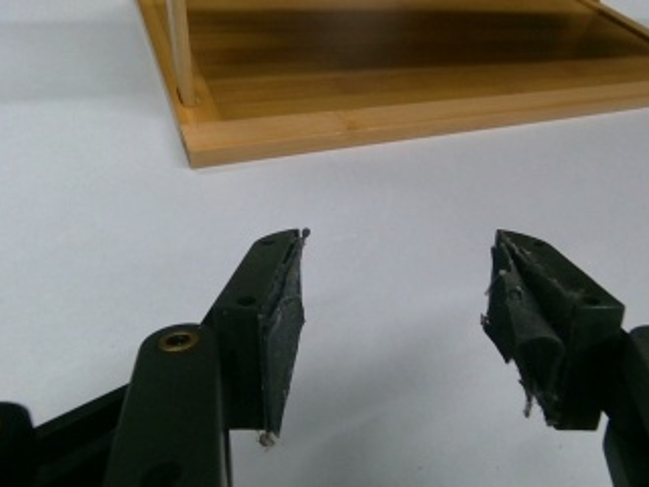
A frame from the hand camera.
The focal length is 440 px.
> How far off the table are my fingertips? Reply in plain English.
The tool tip's height over the table is 48 mm.
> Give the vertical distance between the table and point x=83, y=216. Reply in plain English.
Relative to the table, the height of point x=83, y=216 is 0 mm.
